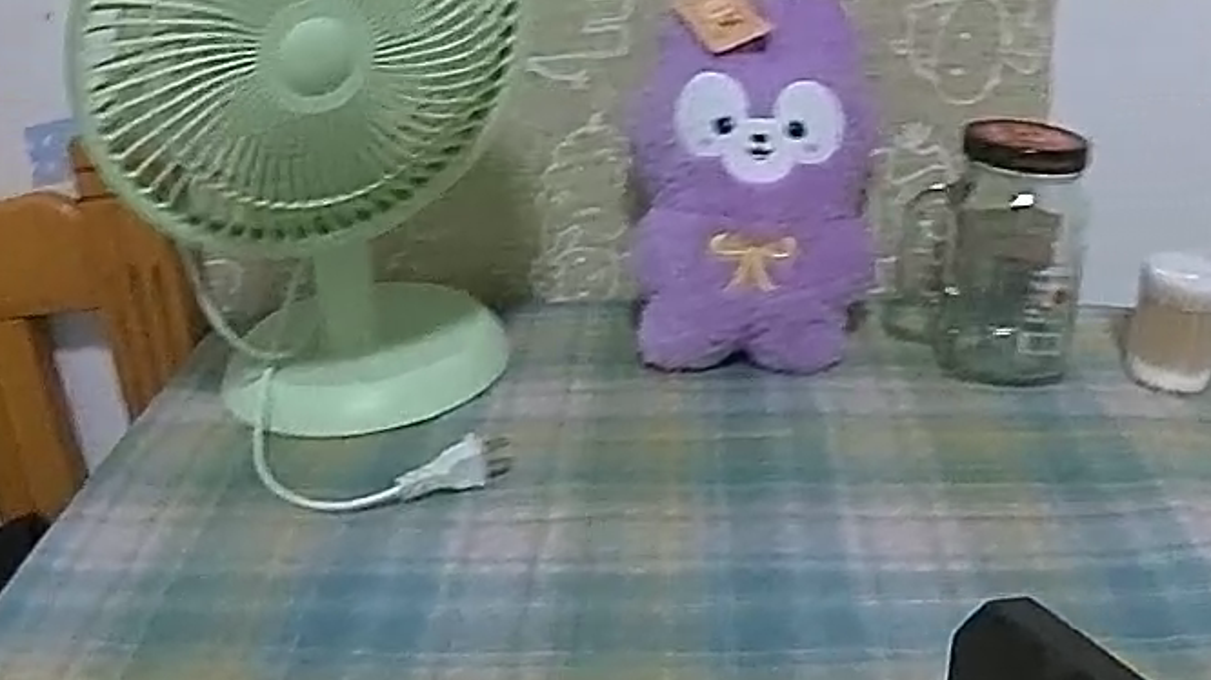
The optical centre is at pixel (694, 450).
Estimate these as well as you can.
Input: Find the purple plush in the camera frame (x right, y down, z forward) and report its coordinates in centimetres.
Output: (2.4, -19.3, 58.4)
